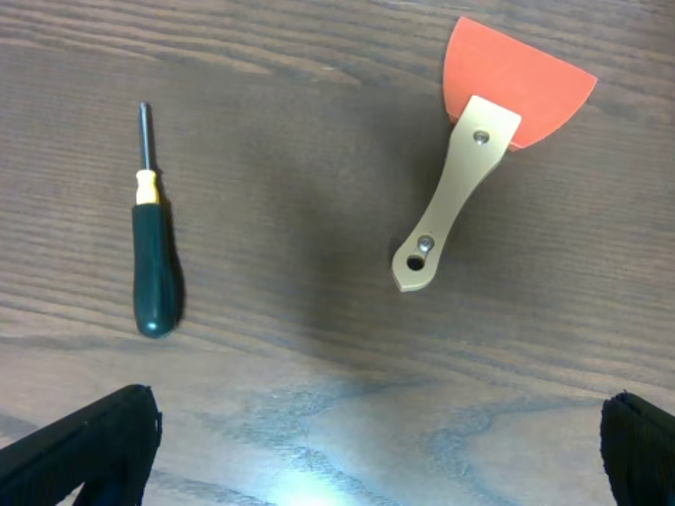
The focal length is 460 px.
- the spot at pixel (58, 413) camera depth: 26.6 centimetres.
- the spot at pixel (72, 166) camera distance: 30.3 centimetres.
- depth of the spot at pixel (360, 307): 26.6 centimetres.
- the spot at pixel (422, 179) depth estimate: 28.2 centimetres.
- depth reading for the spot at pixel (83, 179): 30.1 centimetres.
